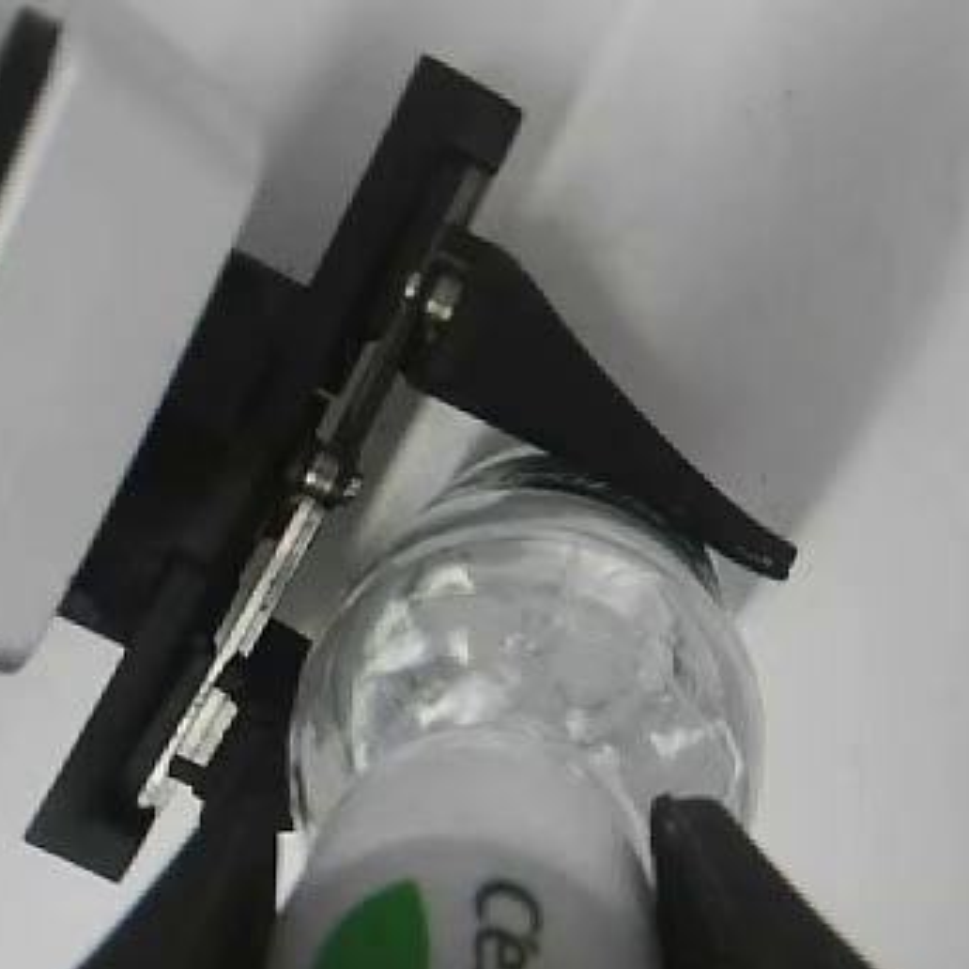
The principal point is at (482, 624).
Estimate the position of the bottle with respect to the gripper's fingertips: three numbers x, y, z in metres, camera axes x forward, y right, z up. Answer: (0.036, 0.007, 0.020)
